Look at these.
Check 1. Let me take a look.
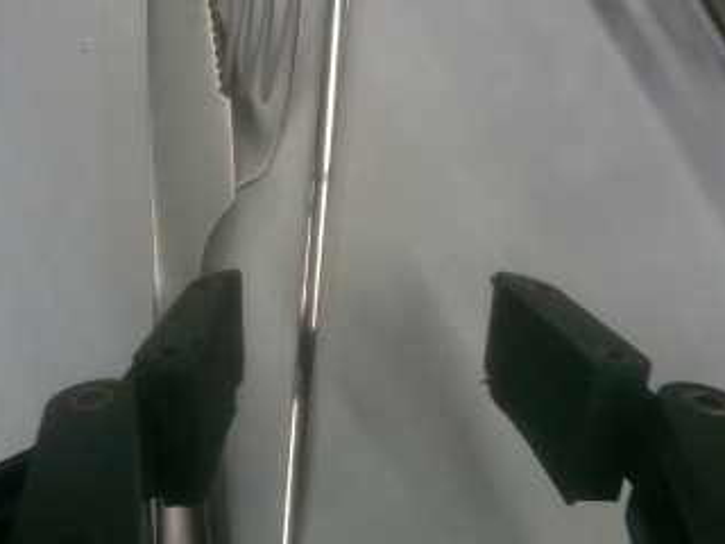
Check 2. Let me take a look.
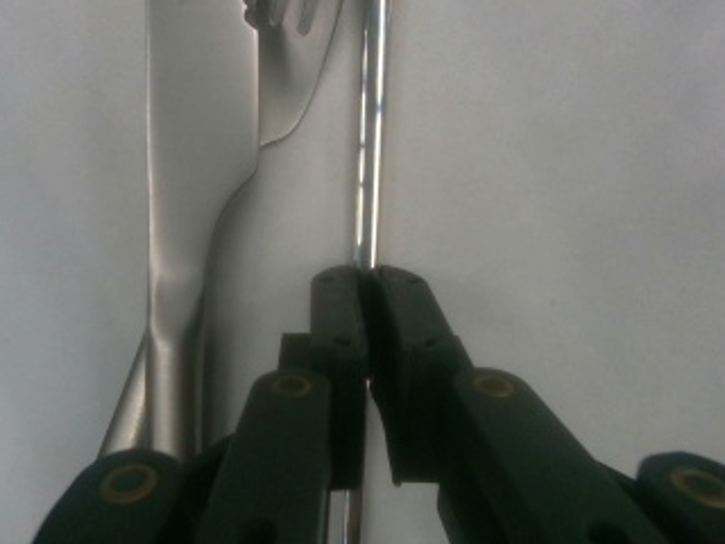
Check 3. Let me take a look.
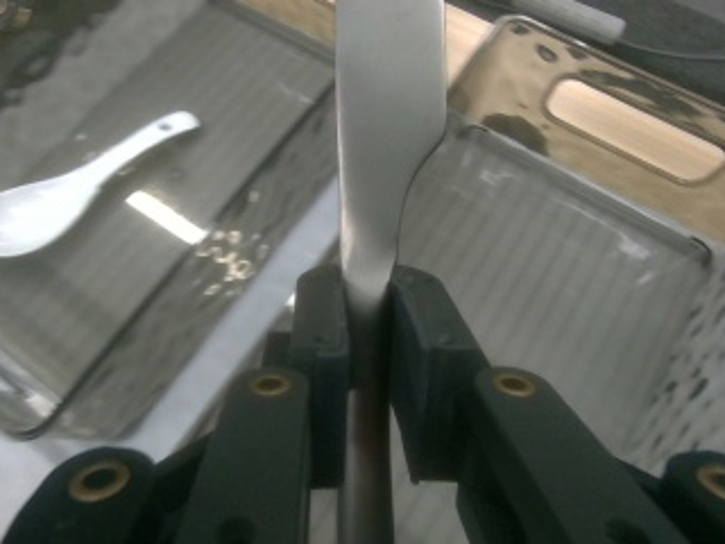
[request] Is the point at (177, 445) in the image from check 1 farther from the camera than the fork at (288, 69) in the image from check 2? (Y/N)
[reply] N
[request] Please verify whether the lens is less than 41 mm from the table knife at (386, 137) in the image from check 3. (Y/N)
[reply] N
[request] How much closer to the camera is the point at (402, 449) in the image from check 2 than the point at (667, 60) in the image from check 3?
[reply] 1195 mm
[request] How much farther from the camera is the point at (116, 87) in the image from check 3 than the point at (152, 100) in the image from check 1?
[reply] 177 mm
